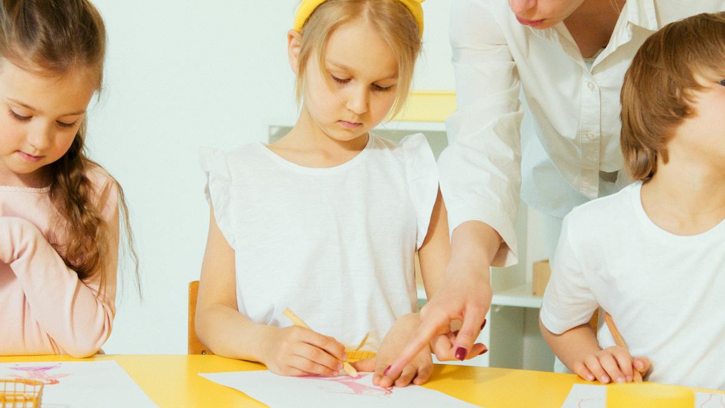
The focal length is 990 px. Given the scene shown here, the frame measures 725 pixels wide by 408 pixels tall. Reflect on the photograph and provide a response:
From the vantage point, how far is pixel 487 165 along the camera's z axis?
144cm

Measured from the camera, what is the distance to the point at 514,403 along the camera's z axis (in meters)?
1.05

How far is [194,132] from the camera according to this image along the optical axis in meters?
3.55

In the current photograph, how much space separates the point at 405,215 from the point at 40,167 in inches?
22.6

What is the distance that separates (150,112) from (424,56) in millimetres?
1078

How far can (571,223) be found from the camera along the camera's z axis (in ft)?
4.57

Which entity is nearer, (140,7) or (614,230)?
(614,230)

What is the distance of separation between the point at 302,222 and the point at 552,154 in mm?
503

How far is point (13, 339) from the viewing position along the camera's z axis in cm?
146

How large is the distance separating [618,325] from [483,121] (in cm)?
36

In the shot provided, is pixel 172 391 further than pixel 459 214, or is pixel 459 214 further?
pixel 459 214

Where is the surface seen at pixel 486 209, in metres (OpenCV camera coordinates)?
(0.17, 0.01, 1.38)

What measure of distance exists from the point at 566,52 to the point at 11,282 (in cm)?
93

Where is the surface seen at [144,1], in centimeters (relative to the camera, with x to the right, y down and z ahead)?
(-80, -75, 359)

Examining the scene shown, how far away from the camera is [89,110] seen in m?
3.60

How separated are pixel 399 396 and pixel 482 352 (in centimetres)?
11

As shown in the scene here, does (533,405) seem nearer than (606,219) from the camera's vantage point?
Yes

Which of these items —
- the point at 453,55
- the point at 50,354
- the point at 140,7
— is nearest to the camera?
the point at 50,354

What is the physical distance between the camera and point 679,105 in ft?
4.42

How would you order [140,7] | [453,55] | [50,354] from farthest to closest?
[140,7], [453,55], [50,354]

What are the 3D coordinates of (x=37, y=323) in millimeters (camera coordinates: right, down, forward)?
(-489, 180, 1469)

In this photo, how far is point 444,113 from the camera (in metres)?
2.71

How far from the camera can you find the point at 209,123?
3.52 m
